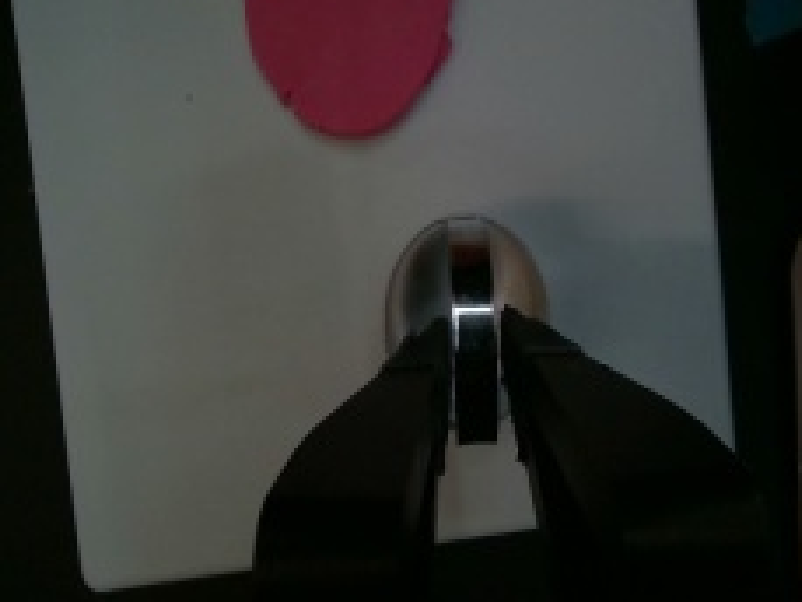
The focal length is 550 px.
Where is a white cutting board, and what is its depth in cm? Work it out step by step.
Pixel: (145, 292)
Endpoints: (40, 213), (704, 131)
Span in pixels = √((704 - 40)² + (213 - 131)²) = 669 px
True span ≈ 26.6 cm
Distance from the camera = focal length × true span / span in pixels = 550 × 26.6 / 669 = 21.9 cm
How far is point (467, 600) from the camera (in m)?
0.226
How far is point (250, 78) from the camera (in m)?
0.215
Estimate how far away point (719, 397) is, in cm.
20.9
